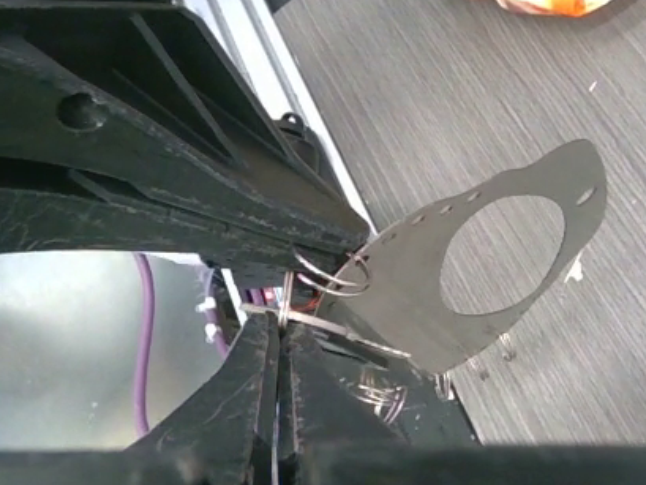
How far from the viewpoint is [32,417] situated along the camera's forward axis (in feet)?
1.965

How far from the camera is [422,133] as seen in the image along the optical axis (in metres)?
0.495

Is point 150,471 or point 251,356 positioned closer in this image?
point 150,471

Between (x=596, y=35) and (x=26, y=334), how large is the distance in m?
0.538

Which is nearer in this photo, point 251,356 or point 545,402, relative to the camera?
point 251,356

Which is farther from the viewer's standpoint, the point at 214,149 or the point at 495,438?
the point at 495,438

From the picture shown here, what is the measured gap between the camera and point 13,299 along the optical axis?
0.650 meters

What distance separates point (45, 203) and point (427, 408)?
348 mm

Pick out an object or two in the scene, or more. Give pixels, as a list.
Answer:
- flat metal tag [397, 269]

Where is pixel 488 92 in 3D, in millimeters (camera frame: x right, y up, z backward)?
(114, 103, -478)

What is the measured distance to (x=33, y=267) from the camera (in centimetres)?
64.8

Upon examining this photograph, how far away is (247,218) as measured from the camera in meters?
0.158

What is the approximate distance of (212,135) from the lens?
162 mm

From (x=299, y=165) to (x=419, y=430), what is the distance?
0.989 ft

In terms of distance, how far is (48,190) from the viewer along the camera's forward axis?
13.6 centimetres

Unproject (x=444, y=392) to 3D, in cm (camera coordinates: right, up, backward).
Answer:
(7.7, -9.6, -43.9)

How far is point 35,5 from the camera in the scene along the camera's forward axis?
131mm

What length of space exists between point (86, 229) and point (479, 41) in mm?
406
